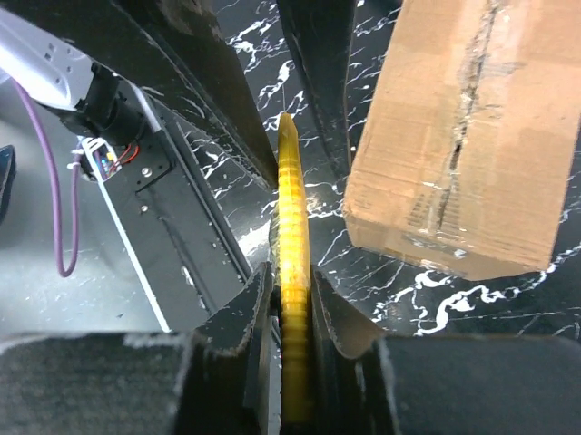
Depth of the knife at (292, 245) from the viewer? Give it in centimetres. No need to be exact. Approximately 11 centimetres.
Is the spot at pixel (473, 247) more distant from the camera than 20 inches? no
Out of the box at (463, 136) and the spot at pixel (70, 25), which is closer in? I'd say the spot at pixel (70, 25).
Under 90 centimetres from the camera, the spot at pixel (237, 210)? yes
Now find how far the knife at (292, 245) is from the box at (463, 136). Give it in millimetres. 211 millimetres or so.
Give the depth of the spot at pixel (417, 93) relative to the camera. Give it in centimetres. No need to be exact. Estimated at 28 centimetres.
